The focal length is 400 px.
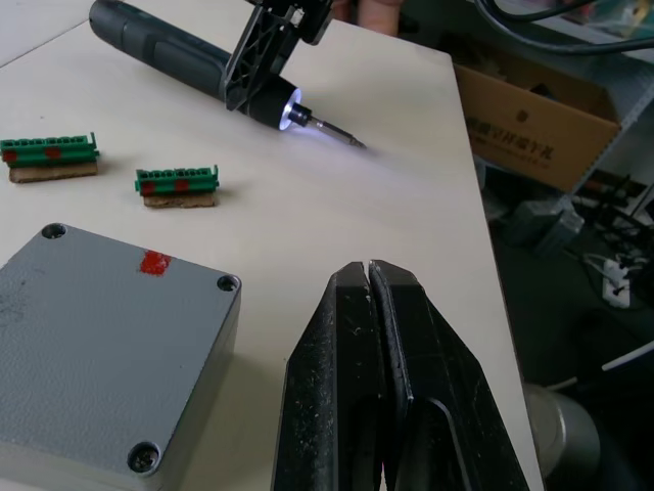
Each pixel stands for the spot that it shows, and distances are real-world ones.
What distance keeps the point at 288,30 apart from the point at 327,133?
8.1 cm

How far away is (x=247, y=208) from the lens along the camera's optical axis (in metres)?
0.251

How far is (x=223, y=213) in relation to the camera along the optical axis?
243mm

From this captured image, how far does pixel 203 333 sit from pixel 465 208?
0.240 meters

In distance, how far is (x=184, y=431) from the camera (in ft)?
0.398

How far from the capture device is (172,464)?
0.119 m

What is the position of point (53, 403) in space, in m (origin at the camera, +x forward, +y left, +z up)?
(0.105, 0.074, -0.042)

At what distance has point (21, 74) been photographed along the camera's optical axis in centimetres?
28.5

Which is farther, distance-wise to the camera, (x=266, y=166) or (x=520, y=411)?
(x=266, y=166)

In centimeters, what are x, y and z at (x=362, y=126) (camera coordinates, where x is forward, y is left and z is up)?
(35.4, -2.9, 10.7)

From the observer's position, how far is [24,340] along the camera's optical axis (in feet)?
0.377

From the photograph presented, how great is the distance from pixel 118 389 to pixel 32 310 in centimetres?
3.9

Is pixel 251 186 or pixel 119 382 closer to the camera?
pixel 119 382

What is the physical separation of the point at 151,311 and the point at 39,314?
0.032 metres

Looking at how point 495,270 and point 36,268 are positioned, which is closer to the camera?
point 36,268

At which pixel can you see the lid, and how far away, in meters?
(97, 353), 0.117 meters

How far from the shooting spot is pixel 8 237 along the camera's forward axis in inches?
7.65

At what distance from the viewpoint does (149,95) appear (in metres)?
0.306
